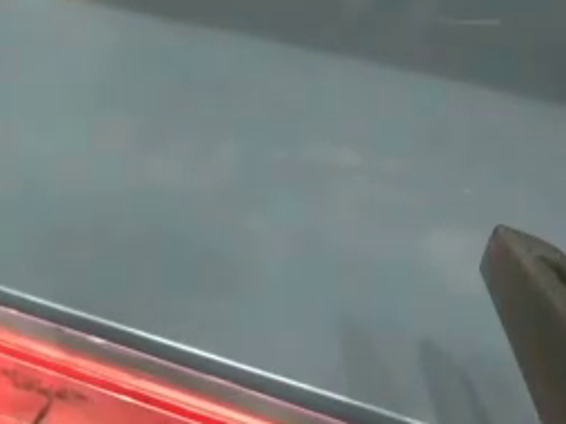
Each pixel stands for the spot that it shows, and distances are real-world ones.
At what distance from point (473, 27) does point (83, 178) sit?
0.169 meters

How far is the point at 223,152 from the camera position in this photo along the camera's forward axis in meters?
0.236

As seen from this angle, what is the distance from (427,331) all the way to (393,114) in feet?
0.292

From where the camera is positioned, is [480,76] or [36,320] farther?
[480,76]

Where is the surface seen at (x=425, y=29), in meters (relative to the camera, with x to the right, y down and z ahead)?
(0.053, -0.070, 0.298)

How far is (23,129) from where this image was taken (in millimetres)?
231

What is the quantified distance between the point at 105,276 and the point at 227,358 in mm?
42

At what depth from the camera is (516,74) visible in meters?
0.286

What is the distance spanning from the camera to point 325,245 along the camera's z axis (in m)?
0.215

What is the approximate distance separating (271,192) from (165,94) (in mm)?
57

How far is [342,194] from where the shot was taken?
23.1 centimetres

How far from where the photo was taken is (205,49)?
0.272 meters

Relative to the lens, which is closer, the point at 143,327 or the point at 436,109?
the point at 143,327

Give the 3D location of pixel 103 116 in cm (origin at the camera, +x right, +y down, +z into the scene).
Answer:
(-6.0, -3.2, 24.0)

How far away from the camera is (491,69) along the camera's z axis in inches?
11.26

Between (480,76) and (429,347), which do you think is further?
(480,76)

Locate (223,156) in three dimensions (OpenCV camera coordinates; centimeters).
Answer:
(-2.0, -1.8, 23.5)

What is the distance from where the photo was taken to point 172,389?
0.605 feet

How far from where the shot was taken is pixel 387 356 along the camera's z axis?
19.2cm

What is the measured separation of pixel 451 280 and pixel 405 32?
122 millimetres

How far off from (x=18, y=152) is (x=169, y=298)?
0.074 m
